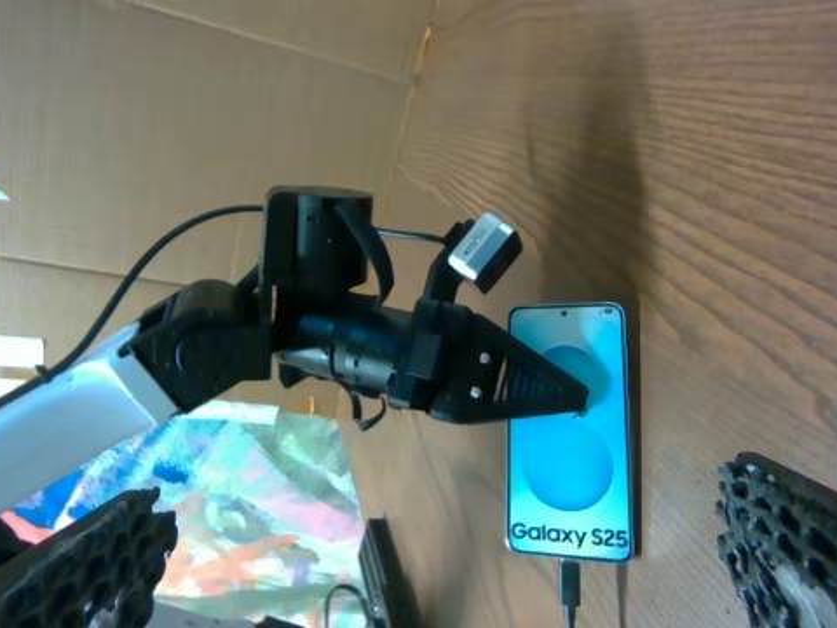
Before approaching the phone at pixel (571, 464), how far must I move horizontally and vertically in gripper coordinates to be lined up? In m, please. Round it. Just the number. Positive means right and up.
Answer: +0.09, -0.15
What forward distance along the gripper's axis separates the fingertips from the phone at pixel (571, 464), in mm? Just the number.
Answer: 194
